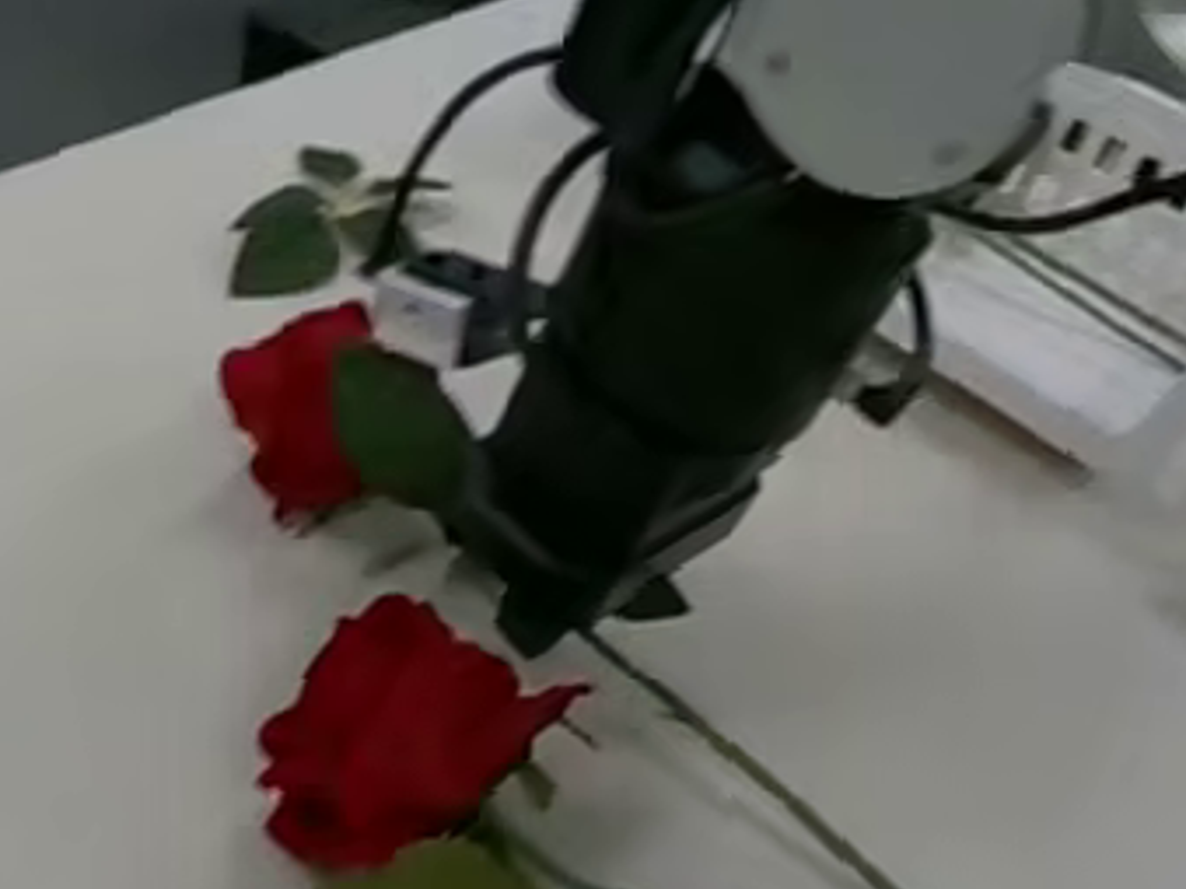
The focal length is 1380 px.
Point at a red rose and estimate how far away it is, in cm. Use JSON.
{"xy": [397, 726], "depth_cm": 36.7}
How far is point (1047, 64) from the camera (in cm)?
31.5
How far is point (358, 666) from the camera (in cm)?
37.8
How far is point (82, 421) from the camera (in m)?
0.531
